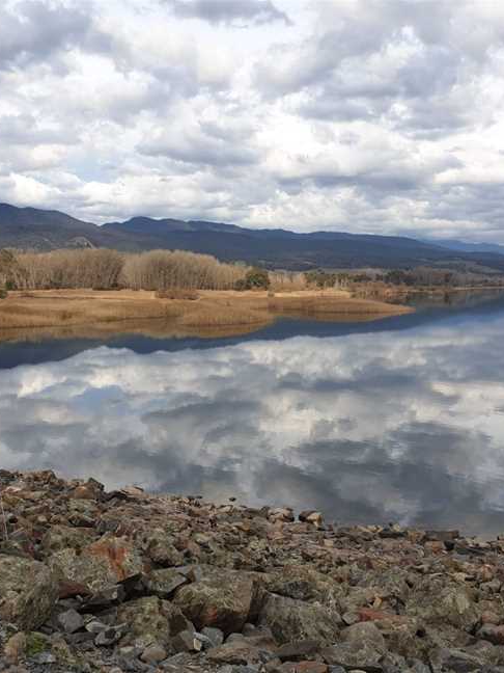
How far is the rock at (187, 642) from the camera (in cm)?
664.8
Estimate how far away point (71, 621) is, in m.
6.73
